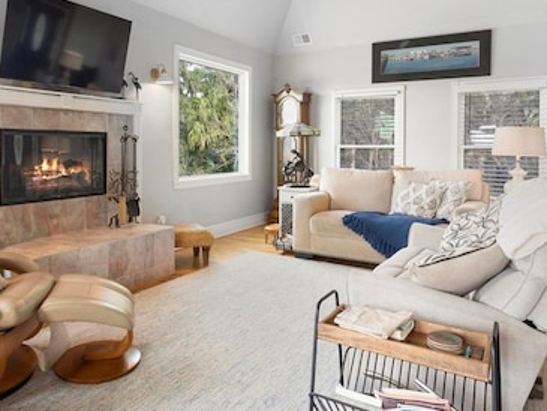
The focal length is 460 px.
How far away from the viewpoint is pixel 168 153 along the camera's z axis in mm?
5107

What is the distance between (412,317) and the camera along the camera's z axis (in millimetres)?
1963

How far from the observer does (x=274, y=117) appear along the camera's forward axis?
7.13m

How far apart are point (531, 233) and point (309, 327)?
1659 millimetres

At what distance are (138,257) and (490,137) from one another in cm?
458

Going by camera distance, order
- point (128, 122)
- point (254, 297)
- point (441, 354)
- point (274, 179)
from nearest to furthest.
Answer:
point (441, 354), point (254, 297), point (128, 122), point (274, 179)

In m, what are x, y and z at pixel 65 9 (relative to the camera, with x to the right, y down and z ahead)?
(-1.72, -1.61, 3.51)

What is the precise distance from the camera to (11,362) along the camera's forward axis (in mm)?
2409

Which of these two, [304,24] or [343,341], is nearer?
[343,341]

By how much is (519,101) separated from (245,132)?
341cm

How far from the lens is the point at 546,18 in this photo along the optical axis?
5.53 metres

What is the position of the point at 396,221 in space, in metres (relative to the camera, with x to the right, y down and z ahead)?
(1.08, 0.13, 4.39)

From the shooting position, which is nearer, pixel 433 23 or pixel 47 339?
pixel 47 339

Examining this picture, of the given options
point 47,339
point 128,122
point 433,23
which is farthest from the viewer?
point 433,23

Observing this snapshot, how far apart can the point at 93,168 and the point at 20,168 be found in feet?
2.56

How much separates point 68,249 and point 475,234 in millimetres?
2640

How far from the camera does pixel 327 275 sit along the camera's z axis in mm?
4390

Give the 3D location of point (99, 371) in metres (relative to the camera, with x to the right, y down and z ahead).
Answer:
(-0.91, 0.86, 2.41)

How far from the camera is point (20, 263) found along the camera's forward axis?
2615 millimetres

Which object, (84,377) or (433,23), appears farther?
(433,23)

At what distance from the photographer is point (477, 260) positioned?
2000 mm

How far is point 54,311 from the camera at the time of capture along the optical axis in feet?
7.08

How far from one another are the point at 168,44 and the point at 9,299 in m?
3.69
